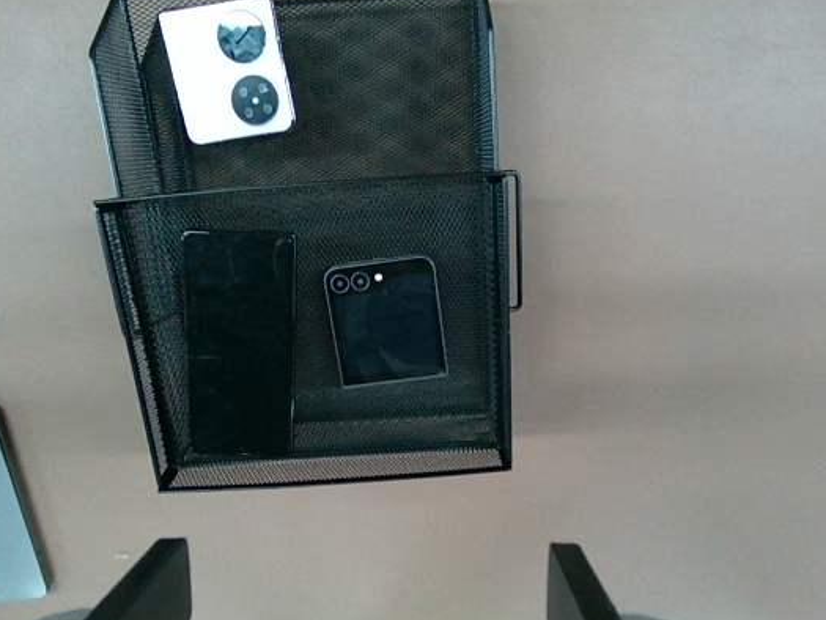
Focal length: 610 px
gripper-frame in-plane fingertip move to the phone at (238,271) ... Left by 10 centimeters, then up by 7 centimeters.
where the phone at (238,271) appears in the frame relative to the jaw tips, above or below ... Above.
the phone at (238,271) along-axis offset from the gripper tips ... 25 centimeters.
